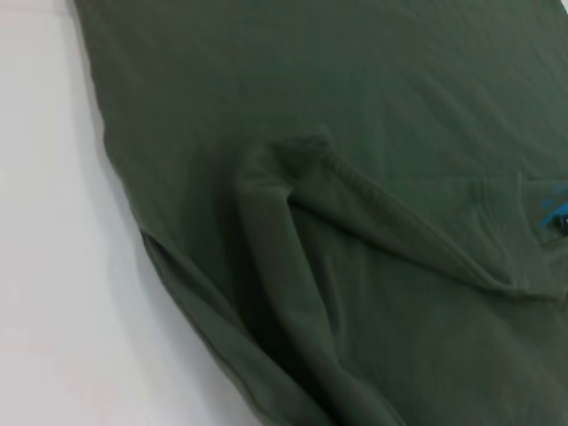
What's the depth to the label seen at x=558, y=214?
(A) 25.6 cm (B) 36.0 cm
B
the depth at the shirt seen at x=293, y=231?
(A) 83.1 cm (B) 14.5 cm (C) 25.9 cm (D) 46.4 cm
C
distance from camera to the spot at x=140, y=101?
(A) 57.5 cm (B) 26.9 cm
B
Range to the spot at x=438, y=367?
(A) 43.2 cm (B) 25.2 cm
B
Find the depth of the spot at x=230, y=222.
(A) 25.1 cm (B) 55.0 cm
A
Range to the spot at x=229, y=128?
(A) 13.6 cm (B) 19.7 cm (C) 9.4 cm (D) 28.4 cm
D
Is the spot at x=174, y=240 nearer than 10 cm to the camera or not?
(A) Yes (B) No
B
